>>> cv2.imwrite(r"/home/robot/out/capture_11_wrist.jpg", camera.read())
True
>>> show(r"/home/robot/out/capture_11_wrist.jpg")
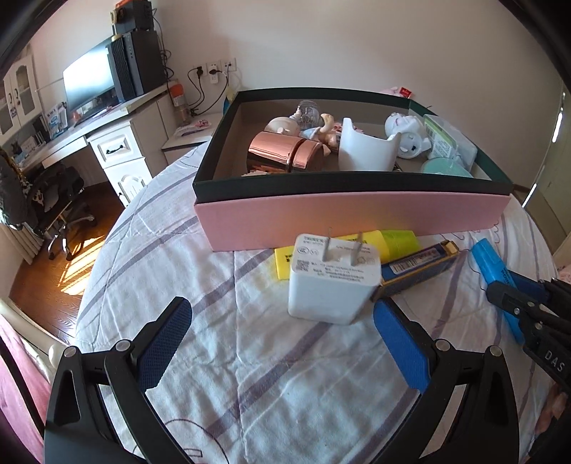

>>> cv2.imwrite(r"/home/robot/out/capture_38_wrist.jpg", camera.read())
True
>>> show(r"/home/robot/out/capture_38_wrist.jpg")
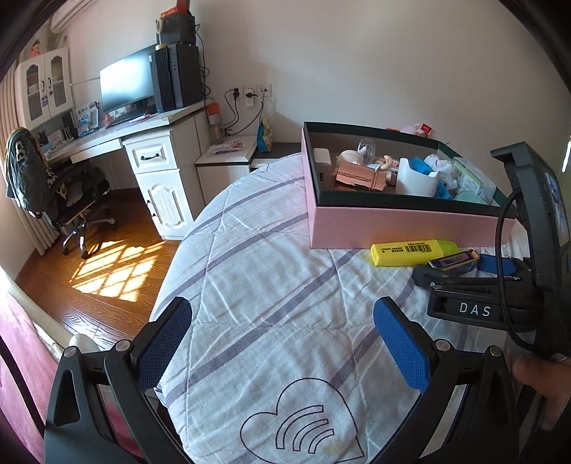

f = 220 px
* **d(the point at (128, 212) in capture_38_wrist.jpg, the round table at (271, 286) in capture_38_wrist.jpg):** 183 centimetres.
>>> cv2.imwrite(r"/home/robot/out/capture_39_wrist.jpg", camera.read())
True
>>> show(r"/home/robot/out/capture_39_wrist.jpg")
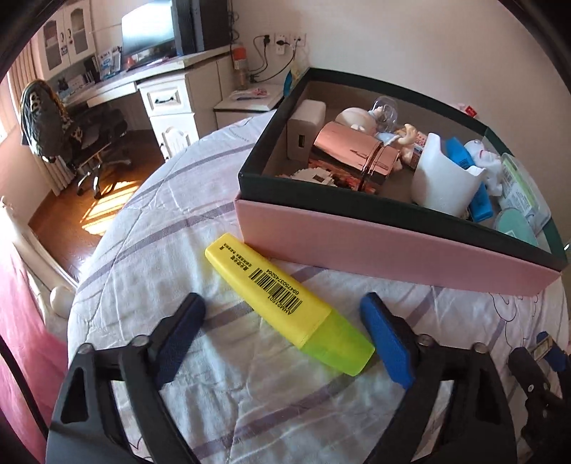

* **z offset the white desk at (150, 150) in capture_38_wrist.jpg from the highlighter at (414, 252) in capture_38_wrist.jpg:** 67 centimetres.
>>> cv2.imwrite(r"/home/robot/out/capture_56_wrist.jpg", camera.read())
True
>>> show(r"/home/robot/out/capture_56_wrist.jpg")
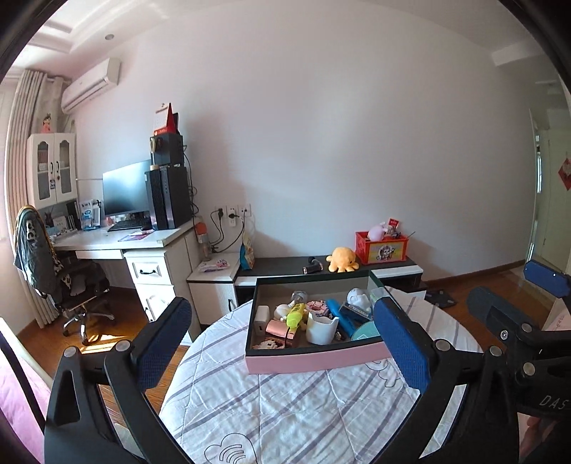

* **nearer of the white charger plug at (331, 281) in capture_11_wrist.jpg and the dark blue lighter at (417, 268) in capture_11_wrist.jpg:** The white charger plug.
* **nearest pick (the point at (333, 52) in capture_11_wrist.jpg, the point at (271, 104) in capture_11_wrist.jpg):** The point at (271, 104) in capture_11_wrist.jpg.
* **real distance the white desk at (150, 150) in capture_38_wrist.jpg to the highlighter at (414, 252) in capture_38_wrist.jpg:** 107 centimetres.
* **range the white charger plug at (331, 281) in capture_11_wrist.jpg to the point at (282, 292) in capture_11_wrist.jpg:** 5 centimetres.
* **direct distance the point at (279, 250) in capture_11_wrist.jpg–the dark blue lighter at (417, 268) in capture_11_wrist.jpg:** 9 centimetres.
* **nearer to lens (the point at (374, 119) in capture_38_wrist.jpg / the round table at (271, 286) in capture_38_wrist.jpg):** The round table at (271, 286) in capture_38_wrist.jpg.
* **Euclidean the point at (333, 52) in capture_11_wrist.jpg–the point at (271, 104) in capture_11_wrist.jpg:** 108 centimetres.
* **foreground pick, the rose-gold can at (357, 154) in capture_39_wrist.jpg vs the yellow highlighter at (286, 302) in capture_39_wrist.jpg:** The yellow highlighter.
